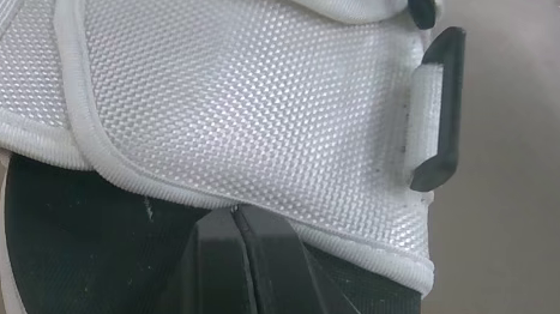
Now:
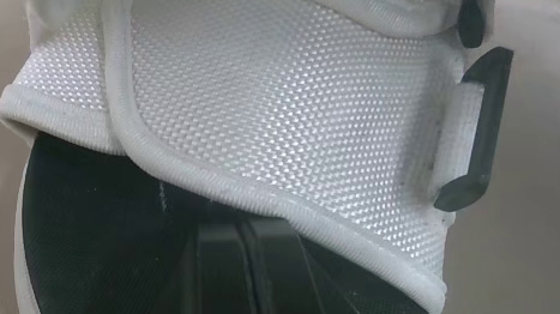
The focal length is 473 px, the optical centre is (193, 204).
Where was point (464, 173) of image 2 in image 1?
[435, 153]
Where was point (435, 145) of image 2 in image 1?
[409, 128]
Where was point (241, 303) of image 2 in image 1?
on the gripper
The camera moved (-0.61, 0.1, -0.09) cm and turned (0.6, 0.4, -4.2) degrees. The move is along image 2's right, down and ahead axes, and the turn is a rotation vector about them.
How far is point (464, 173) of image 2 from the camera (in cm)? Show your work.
Same point in image 1: (435, 153)
Lens distortion: small
With the camera's turn undone = (435, 153) rotated by (-0.6, -0.4, 4.2) degrees = (434, 176)
Parallax in x = 434 - 464 = -30 px
Pixels from centre = 434 - 193 = 241 px
Depth = (focal length * move right - pixels from centre * move ahead) / parallax = (473 * (-0.61) - 241 * (-0.09)) / (-30) = (-288.53 - (-21.69)) / (-30) = -266.84 / (-30) = 8.9 cm
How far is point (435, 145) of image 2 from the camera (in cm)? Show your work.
Same point in image 1: (409, 128)
Lens distortion: small
With the camera's turn undone = (409, 128) rotated by (-0.6, -0.4, 4.2) degrees = (409, 149)
Parallax in x = 409 - 435 = -26 px
Pixels from centre = 409 - 193 = 216 px
Depth = (focal length * move right - pixels from centre * move ahead) / parallax = (473 * (-0.61) - 216 * (-0.09)) / (-26) = (-288.53 - (-19.44)) / (-26) = -269.09 / (-26) = 10.3 cm
